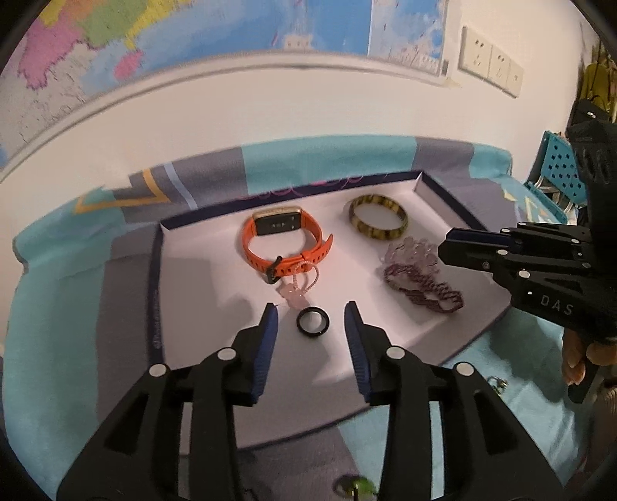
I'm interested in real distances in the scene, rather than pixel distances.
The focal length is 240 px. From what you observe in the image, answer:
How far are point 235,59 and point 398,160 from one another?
0.851 ft

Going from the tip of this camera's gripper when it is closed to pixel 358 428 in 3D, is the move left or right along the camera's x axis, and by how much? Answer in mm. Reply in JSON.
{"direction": "right", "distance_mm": 29}

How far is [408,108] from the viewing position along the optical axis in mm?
283

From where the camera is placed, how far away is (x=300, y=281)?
179mm

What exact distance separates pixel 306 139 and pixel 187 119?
146mm

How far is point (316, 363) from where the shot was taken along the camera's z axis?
0.138 m

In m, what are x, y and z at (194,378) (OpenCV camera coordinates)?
(-0.041, 0.046, 0.068)

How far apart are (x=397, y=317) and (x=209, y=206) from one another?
18.1 cm

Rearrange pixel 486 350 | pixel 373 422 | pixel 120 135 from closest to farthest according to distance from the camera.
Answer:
pixel 373 422 < pixel 486 350 < pixel 120 135

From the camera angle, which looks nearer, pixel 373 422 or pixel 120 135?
pixel 373 422

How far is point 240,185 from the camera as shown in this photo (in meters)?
0.268

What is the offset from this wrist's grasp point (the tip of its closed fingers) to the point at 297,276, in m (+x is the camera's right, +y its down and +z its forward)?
(-0.010, -0.014, 0.052)

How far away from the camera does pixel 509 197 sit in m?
0.306

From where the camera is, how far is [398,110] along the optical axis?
0.924 feet

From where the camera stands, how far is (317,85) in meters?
0.231

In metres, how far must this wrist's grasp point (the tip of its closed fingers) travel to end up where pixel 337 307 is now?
0.042

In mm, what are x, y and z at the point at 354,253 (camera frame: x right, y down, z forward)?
(39, 4, 202)

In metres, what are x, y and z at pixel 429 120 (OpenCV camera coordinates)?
(0.192, -0.206, 0.305)

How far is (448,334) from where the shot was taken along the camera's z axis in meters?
0.151

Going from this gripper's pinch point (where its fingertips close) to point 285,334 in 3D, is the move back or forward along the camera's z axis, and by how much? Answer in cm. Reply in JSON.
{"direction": "forward", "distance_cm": 2.0}

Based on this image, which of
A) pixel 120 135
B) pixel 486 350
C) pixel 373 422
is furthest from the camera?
pixel 120 135

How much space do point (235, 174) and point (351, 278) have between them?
0.177m

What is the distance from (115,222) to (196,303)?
0.627 ft

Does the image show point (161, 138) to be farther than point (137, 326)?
Yes

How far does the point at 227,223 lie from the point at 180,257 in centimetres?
5.4

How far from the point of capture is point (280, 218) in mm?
201

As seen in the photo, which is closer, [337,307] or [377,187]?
[337,307]
